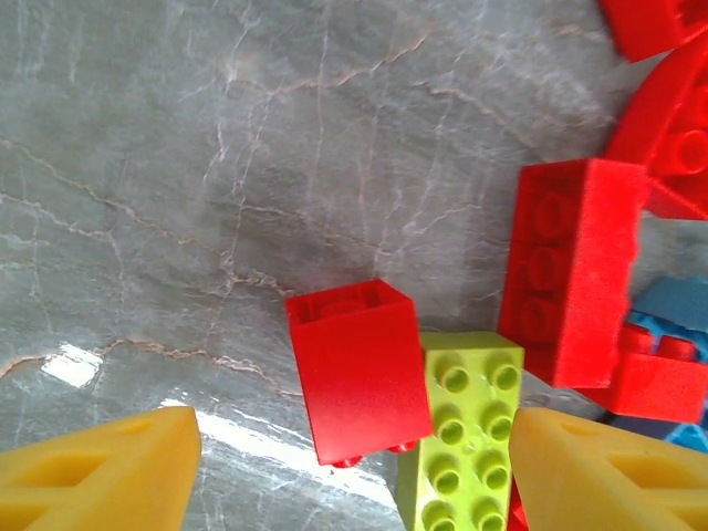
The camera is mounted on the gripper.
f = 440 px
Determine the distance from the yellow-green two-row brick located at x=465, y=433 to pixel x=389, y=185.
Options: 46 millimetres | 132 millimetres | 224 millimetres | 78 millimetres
78 millimetres

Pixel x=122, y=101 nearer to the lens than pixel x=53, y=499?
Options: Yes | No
No

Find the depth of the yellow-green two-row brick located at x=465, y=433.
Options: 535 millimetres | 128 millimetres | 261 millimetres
128 millimetres

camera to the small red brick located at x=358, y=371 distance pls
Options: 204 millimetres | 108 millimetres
108 millimetres

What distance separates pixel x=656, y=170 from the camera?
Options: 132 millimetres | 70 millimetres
132 millimetres

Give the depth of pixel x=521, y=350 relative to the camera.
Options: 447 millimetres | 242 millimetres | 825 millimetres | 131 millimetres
131 millimetres

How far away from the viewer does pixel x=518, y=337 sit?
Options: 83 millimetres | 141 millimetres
141 millimetres

